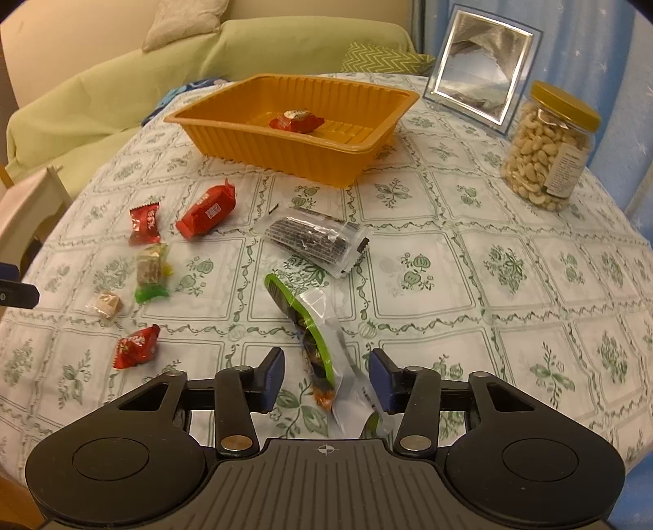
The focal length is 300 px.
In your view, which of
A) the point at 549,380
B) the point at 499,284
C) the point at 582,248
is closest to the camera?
the point at 549,380

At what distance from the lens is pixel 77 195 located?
975mm

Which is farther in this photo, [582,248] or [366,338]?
[582,248]

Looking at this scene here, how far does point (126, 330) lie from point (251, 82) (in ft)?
1.34

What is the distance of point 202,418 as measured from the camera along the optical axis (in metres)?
0.16

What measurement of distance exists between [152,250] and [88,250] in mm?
105

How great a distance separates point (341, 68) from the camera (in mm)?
1086

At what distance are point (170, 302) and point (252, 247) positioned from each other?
8.2 centimetres

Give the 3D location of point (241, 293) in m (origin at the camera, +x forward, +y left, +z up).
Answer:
(0.220, 0.062, -0.008)

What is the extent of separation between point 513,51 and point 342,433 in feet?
1.87

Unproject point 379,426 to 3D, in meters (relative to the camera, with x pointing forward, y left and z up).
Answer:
(0.158, -0.030, -0.082)

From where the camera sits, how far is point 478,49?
357 mm

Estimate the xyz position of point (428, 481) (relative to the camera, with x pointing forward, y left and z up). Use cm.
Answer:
(4.5, -1.9, -3.6)

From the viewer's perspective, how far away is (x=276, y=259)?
0.24 meters

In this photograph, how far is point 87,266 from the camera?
0.779ft

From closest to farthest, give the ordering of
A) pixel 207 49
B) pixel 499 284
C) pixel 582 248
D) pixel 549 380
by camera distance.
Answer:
pixel 549 380 < pixel 499 284 < pixel 582 248 < pixel 207 49

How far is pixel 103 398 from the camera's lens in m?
0.16

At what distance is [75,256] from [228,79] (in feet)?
4.44

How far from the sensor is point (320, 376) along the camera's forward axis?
158mm

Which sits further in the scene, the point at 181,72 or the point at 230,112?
the point at 181,72

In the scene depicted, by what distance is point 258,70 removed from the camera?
116.3cm

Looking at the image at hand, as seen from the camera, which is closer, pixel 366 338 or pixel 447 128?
pixel 366 338

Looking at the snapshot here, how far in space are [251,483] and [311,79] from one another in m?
0.48
